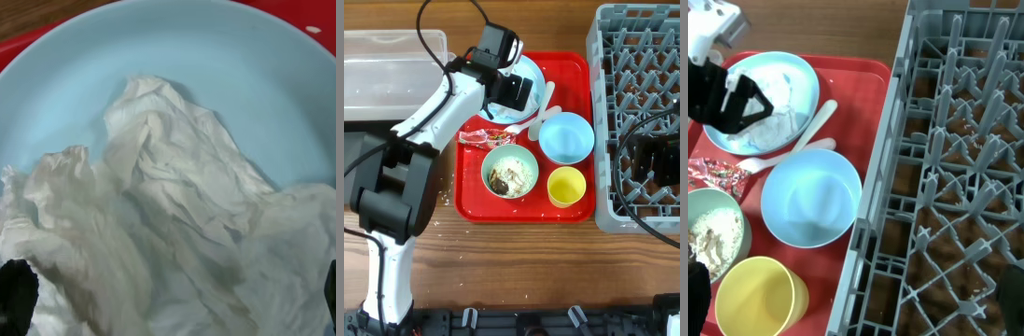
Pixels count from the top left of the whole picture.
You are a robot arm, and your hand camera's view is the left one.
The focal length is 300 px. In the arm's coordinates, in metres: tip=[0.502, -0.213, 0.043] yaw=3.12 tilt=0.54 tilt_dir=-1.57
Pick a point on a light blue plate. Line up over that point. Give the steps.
Light blue plate: pixel (274, 84)
Spot straight below the gripper: (180, 253)
Gap right in the picture: about 0.041 m
Gap up in the picture: about 0.076 m
Picture right, in the arm's axes = (cos(yaw), sin(yaw)) = (cos(3.12), sin(3.12)) = (-1.000, 0.022)
Picture up, in the arm's axes = (-sin(yaw), cos(yaw)) = (-0.022, -1.000)
Move = gap right * picture right + gap up * picture up = 0.041 * (-1.000, 0.022) + 0.076 * (-0.022, -1.000) = (-0.043, -0.075) m
Target = tip + move = (0.502, -0.213) + (-0.043, -0.075) = (0.459, -0.288) m
Distance to move = sqrt((-0.043)^2 + (-0.075)^2) = 0.086 m
Lined up before moving (within 0.02 m)? 0.086 >= 0.02, so no
